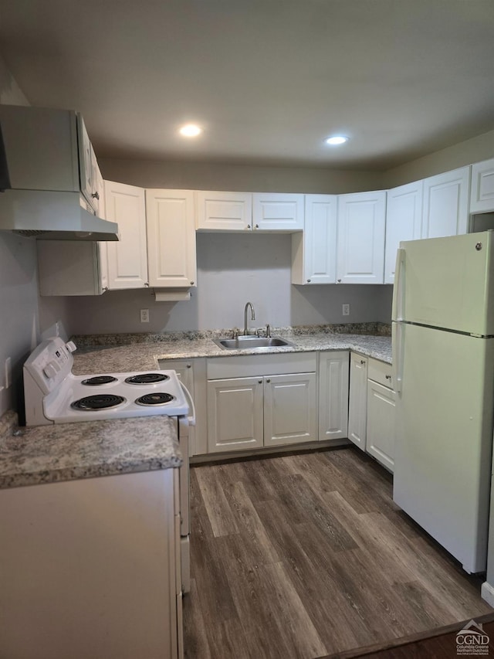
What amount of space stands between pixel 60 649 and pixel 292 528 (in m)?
1.42

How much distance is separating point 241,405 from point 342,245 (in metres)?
1.59

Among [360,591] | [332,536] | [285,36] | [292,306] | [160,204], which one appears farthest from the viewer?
[292,306]

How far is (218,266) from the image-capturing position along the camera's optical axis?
362 cm

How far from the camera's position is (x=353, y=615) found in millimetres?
1810

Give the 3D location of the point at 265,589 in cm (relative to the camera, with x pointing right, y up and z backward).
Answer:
(9, -123, -196)

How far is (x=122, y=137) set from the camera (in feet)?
9.04

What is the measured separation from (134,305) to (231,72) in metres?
2.06

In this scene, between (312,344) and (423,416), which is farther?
(312,344)

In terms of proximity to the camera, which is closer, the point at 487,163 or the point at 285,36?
the point at 285,36

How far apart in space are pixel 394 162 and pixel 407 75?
1.69 m

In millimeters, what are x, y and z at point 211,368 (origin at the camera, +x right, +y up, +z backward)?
(-265, -297, -3111)

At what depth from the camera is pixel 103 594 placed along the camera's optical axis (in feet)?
4.30

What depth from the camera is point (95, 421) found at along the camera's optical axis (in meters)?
1.69

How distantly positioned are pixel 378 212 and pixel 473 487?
7.27ft

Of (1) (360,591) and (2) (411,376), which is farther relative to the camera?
(2) (411,376)

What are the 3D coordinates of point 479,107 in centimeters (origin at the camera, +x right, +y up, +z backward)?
(129, 123, -229)

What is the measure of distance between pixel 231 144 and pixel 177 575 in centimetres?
262

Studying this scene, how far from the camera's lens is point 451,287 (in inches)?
80.3

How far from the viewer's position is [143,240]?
3.10m

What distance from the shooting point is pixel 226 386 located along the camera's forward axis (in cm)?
316

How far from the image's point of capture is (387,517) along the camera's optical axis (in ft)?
8.32

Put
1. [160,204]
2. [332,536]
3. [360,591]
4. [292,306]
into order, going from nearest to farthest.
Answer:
[360,591]
[332,536]
[160,204]
[292,306]
